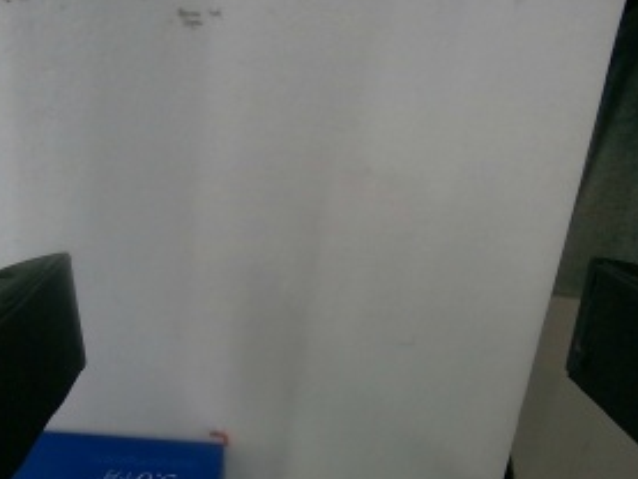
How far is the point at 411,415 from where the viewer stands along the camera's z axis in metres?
0.24

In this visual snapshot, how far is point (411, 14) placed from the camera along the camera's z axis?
19.2 centimetres

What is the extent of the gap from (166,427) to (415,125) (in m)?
0.18

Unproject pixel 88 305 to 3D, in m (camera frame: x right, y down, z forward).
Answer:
(-0.104, 0.029, 0.215)

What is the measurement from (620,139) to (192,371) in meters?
0.34

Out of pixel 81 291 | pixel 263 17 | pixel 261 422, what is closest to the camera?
pixel 263 17

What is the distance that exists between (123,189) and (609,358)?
0.18 metres

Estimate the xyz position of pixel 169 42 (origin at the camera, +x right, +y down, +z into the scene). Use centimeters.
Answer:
(-5.7, -7.5, 18.7)

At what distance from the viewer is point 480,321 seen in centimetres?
23.3

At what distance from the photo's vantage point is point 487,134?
8.20 inches

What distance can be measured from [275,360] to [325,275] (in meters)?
0.05

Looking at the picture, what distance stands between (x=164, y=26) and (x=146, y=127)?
3.9 cm

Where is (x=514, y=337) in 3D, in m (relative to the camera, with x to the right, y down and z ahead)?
(0.089, 0.045, 0.237)

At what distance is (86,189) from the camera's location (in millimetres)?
201

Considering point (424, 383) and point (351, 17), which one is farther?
point (424, 383)

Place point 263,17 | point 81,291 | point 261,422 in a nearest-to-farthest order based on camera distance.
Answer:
point 263,17, point 81,291, point 261,422

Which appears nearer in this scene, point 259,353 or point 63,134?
point 63,134

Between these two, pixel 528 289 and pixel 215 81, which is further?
pixel 528 289

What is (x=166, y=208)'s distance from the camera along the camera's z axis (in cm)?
20.6

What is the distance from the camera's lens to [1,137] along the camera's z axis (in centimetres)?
19.2

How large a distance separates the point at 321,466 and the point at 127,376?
10.7cm

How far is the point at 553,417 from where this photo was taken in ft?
3.61

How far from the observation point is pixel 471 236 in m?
0.22
